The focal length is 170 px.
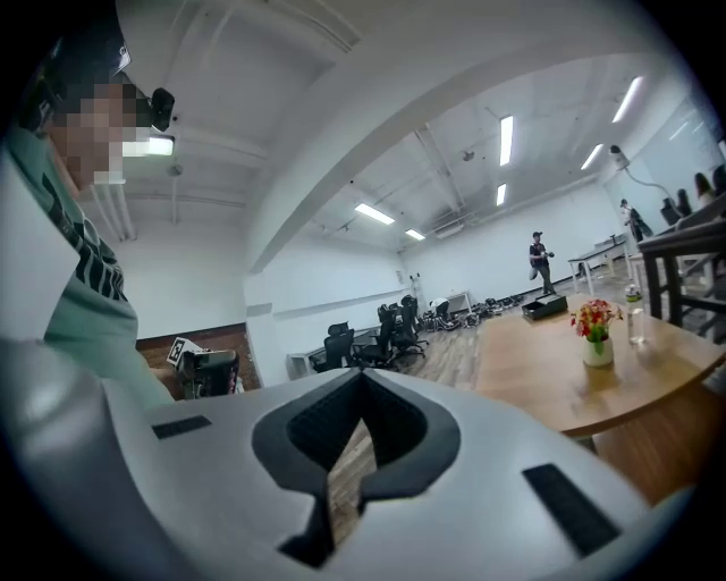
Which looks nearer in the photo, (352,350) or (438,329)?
(352,350)

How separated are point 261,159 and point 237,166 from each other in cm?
36.4

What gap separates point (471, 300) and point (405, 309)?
12.402 feet

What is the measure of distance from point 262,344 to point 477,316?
4.565 meters

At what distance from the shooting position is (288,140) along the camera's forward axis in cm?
140.1

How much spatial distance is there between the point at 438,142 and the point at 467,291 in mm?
4562

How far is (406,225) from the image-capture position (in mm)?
5414

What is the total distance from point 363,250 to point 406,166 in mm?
2729

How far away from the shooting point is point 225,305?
205.1 centimetres

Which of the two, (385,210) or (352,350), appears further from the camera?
(385,210)

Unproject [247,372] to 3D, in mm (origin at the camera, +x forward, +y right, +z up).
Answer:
(2127, -1757, -1279)

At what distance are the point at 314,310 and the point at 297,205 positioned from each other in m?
2.358

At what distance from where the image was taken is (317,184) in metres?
1.170

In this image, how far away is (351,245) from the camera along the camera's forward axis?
478.1 centimetres

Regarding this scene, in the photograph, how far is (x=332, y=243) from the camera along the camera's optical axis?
426.9cm

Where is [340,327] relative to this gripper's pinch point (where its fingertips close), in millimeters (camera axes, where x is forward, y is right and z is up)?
(2178, -314, -485)

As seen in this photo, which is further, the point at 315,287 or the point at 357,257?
the point at 357,257

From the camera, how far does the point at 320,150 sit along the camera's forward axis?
112.6cm

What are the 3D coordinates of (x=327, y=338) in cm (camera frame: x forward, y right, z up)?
(217.5, -49.0, -67.0)

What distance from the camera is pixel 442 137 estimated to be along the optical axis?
235.3cm

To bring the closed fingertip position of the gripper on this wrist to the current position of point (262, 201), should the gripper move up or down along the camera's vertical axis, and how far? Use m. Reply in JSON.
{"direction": "up", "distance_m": 1.144}

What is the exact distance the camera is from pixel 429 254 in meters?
5.950

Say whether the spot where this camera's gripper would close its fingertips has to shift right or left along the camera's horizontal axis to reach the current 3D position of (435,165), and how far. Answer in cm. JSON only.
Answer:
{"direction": "right", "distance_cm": 142.0}

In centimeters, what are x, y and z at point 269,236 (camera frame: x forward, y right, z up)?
(172.6, -106.2, 57.6)

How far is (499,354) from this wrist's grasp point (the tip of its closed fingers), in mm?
873

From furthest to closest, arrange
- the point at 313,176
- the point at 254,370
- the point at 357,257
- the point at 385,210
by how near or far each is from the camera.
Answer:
1. the point at 357,257
2. the point at 385,210
3. the point at 254,370
4. the point at 313,176

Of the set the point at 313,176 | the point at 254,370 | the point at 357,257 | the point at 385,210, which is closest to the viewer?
the point at 313,176
